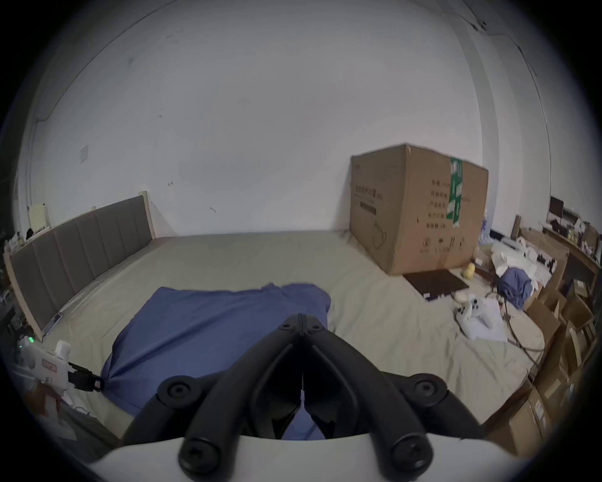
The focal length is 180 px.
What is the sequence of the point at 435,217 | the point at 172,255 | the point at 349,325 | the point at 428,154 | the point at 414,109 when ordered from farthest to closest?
the point at 414,109
the point at 172,255
the point at 435,217
the point at 428,154
the point at 349,325

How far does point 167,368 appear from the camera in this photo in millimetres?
259

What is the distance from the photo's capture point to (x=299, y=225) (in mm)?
1180

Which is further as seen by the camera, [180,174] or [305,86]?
[180,174]

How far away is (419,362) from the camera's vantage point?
28.0 cm

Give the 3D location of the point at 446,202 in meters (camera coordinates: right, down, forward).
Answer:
(0.560, -0.148, 0.525)

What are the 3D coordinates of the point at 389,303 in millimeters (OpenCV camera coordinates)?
(272, 190, 483)

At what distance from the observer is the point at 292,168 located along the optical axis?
1048mm

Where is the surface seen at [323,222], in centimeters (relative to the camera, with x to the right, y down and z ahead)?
(15.3, -12.8, 118.0)

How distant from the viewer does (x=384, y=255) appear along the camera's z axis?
2.213ft

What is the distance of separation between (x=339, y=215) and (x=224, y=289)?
2.856 ft

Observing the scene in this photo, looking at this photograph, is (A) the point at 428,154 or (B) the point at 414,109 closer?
(A) the point at 428,154

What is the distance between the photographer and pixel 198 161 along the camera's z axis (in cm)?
98.6

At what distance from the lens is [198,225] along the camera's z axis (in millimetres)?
1140

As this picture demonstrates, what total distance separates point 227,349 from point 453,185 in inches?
35.49

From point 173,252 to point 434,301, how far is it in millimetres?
1236

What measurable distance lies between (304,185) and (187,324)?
37.99 inches

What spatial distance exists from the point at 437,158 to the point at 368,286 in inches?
20.81

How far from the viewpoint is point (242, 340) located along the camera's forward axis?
1.215 feet

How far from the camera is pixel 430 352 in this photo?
0.969 feet

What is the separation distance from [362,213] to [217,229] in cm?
94.6

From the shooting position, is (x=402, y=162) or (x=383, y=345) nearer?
(x=383, y=345)

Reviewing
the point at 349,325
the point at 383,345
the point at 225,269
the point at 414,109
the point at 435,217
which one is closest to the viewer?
the point at 383,345
